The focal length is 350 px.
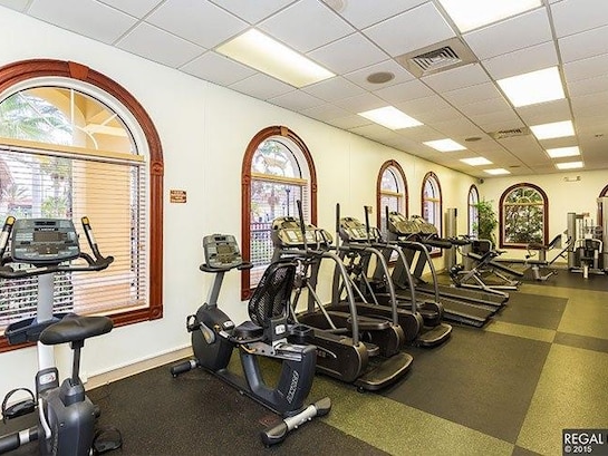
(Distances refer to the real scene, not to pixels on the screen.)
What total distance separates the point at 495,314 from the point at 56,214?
18.6ft

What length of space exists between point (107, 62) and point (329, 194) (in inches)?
137

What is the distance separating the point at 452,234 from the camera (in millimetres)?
9043

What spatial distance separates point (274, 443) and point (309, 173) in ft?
12.5

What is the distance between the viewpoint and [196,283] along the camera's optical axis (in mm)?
3873

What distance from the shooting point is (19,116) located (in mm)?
2876

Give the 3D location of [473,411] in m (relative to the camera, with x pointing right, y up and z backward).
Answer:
(1.29, -1.40, -2.65)

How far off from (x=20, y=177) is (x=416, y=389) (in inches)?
145

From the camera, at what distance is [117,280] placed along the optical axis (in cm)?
334

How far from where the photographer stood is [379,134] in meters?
6.34

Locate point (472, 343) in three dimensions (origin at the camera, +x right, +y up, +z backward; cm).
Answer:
(197, -136, -409)

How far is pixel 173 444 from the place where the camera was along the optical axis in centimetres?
231

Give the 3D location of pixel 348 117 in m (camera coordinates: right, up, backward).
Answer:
(0.68, 1.69, -5.36)

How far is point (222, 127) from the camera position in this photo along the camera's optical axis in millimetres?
4140

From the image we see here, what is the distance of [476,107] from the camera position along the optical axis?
489cm

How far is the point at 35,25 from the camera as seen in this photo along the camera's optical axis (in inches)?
111

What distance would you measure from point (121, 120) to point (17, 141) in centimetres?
91

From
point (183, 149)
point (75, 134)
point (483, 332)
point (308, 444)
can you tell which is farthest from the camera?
point (483, 332)

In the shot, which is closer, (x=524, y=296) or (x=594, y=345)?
(x=594, y=345)

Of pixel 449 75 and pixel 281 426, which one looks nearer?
pixel 281 426

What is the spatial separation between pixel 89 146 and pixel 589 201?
42.6 feet

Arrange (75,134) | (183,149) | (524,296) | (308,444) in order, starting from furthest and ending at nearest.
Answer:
(524,296), (183,149), (75,134), (308,444)
